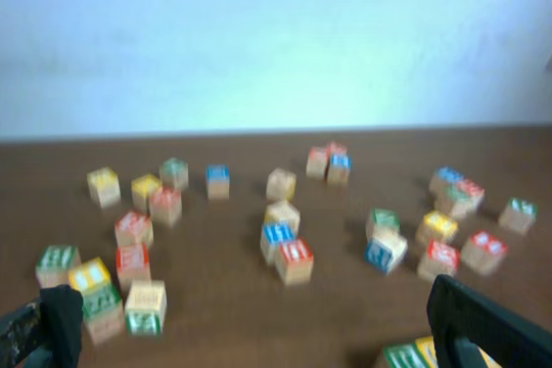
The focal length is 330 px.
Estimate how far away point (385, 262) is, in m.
0.37
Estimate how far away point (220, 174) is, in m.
0.47
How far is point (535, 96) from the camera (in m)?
0.75
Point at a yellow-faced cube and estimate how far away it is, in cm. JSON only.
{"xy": [102, 178], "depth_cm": 43.9}
